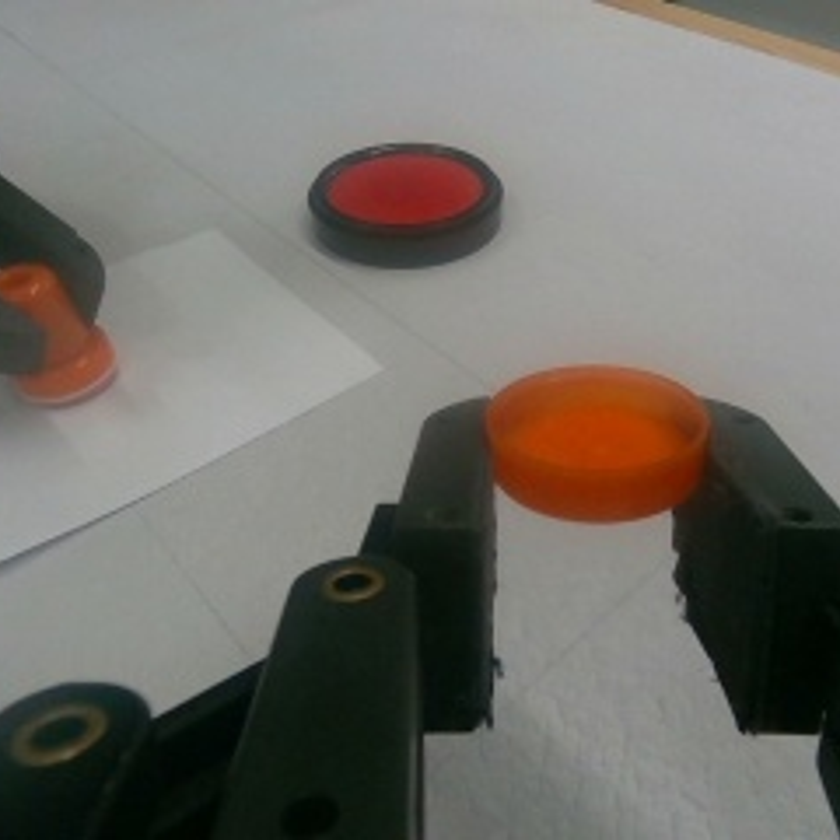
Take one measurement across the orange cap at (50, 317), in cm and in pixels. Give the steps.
Actual span: about 3.7 cm
Opposite edges: (34, 263), (75, 401)
Apparent span = sqrt((75 - 34)^2 + (401 - 263)^2) = 144 px
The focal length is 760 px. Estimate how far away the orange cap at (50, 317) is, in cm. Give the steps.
Distance from the camera = focal length * actual span / apparent span = 760 * 3.7 / 144 = 19.5 cm
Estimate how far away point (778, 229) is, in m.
0.281
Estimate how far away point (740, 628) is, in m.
0.077
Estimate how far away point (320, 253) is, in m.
0.263
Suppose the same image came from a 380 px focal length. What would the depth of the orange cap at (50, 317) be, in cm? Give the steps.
Distance from the camera = focal length * actual span / apparent span = 380 * 3.7 / 144 = 9.8 cm
